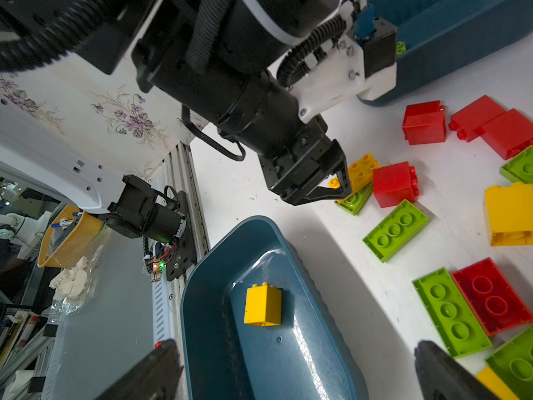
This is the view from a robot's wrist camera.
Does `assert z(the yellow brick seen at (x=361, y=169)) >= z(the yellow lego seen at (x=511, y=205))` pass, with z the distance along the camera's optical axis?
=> yes
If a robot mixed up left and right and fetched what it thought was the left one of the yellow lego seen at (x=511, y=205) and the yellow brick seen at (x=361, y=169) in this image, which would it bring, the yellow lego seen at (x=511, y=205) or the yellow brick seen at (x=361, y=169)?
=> the yellow lego
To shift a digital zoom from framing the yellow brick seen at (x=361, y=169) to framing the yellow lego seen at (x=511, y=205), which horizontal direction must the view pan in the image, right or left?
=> right
